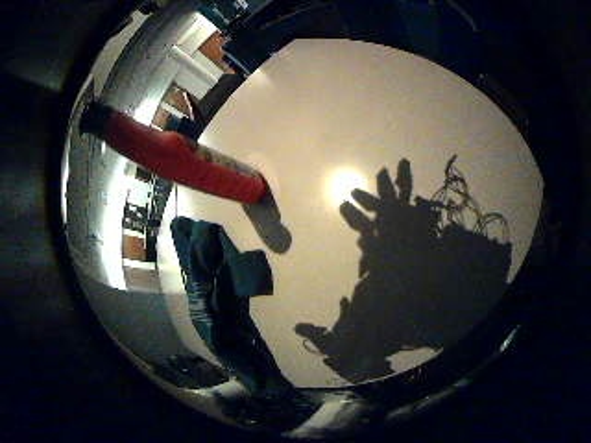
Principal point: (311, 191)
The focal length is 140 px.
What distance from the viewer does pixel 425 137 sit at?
0.420 feet

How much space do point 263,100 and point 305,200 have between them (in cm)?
28.7

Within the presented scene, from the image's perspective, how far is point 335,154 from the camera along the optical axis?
0.172 m

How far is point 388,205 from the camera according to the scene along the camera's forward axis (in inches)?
5.03

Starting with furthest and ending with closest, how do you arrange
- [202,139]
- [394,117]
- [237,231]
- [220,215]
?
1. [202,139]
2. [220,215]
3. [237,231]
4. [394,117]

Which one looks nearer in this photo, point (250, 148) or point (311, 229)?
point (311, 229)

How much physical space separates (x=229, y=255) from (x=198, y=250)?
0.058 metres

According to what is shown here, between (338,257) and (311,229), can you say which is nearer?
(338,257)

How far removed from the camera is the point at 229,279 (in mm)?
146

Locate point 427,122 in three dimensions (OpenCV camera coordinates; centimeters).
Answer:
(13.8, -7.5, 13.1)

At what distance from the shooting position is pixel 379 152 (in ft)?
0.485

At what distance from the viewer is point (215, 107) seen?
8.875 feet

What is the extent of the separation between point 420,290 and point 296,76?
43.1cm

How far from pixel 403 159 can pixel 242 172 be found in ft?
0.625

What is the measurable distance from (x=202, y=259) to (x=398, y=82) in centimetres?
42.6

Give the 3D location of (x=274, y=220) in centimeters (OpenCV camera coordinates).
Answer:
(-5.6, 5.1, 18.0)

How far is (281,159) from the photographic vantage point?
208mm

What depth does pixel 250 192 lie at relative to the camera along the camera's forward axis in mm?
169

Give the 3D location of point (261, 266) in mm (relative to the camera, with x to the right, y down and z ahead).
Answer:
(-69, 107, 153)

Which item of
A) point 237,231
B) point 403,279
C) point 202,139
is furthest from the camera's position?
point 202,139

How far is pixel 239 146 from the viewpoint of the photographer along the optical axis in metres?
0.277

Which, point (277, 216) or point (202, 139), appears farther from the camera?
point (202, 139)

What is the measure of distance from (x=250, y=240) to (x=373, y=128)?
9.27 inches
